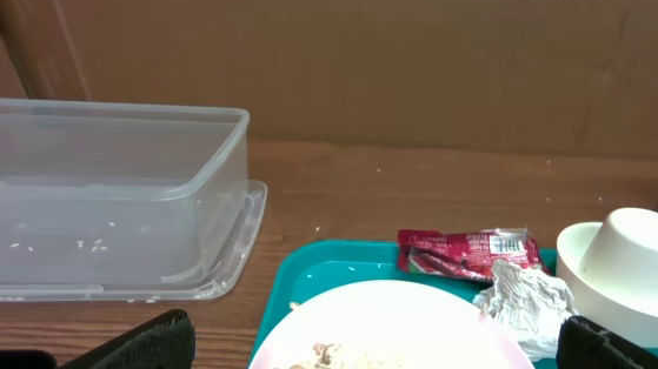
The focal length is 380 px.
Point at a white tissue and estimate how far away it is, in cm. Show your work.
Location: (526, 301)
Opposite edges: (511, 334), (542, 272)
Apparent size = √((542 - 511)² + (334 - 272)²) = 69 px
Physical size ≈ 5.2 cm
Distance = focal length × physical size / apparent size = 380 × 5.2 / 69 = 28.6 cm
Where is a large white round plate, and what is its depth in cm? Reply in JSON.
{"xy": [404, 316], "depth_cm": 29.3}
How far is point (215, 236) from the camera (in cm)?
34.5
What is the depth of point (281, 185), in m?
0.491
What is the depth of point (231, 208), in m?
0.384
